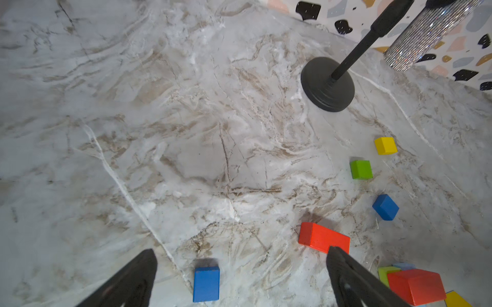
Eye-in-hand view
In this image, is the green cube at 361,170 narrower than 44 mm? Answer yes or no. Yes
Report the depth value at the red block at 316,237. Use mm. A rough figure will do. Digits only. 233
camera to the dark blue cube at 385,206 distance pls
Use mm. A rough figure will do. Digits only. 292
